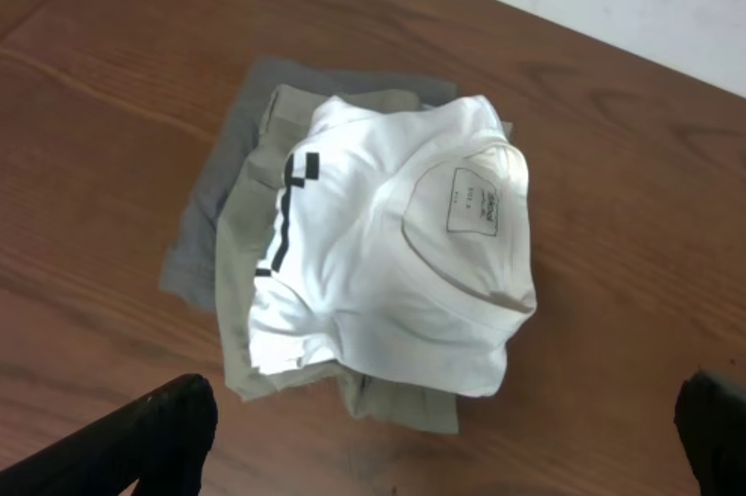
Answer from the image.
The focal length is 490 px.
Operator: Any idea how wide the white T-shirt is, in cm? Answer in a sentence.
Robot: To fit around the white T-shirt, the fingers should spread 18.9 cm.
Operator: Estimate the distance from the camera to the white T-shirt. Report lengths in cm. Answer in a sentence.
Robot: Relative to the camera, the white T-shirt sits at a depth of 35.9 cm.
